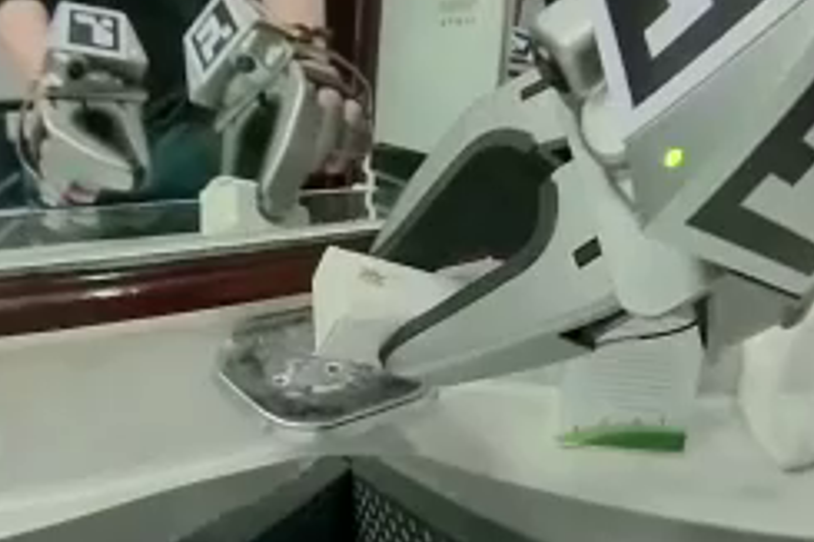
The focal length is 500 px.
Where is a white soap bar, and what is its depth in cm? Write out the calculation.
Position in the image: (363, 297)
Edges: (362, 363), (390, 264)
Size in the image = sqrt((390 - 362)^2 + (363 - 264)^2) = 103 px
True size ≈ 4.1 cm
Distance from the camera = focal length * true size / size in the image = 500 * 4.1 / 103 = 19.9 cm
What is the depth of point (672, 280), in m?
0.107
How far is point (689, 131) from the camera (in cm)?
8.0
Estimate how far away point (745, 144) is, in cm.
7.2
